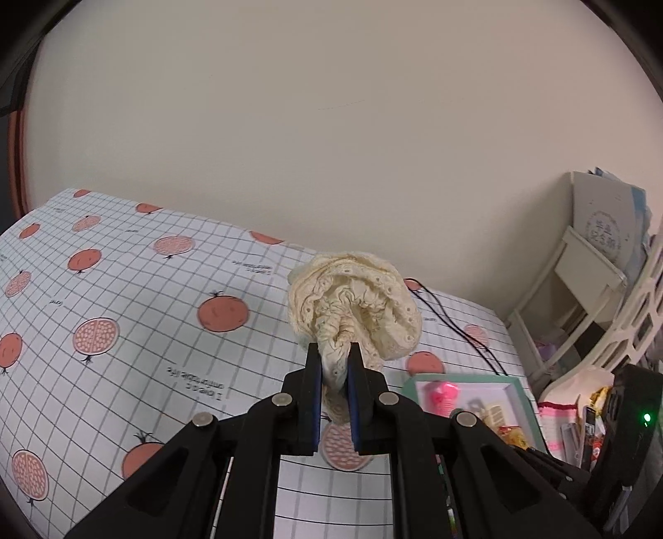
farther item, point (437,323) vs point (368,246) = point (368,246)
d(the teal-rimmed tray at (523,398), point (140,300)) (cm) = 59.4
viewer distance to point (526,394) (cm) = 34.1
